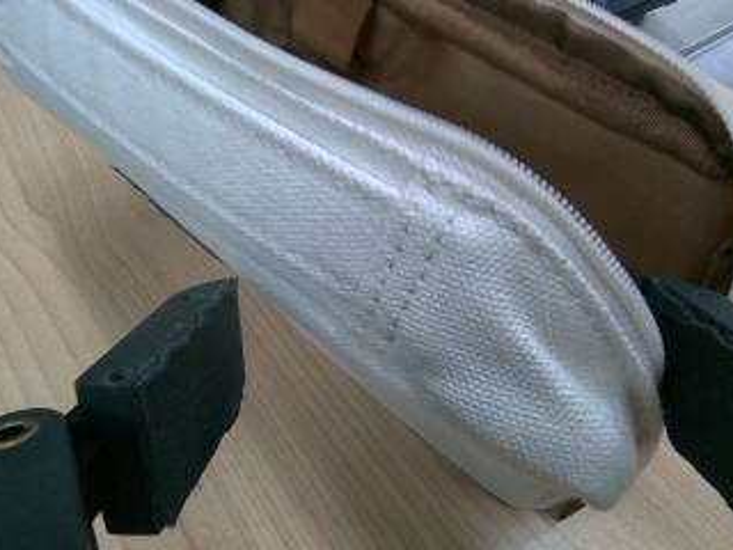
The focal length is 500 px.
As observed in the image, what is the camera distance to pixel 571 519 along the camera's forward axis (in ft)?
0.475

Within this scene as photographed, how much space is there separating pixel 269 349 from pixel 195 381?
9.9cm

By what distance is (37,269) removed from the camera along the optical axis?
19.7cm

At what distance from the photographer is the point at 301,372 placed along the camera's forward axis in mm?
172

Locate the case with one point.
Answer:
(404, 264)

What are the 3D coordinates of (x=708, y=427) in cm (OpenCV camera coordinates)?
(5.3, 2.3, 7.3)

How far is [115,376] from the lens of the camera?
67mm

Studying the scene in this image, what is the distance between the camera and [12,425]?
6.4 cm

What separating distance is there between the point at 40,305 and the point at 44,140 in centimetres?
9.6

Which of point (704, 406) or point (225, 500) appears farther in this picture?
point (225, 500)

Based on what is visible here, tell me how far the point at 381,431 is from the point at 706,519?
4.02 inches

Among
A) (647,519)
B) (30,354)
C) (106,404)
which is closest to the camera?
(106,404)

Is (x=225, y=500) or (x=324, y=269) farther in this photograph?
(x=225, y=500)

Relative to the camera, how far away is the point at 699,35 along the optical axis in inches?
59.35

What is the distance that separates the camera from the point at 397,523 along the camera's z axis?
144mm

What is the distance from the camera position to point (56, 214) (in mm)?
213

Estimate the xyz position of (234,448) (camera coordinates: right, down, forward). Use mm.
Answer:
(-41, 54, 157)
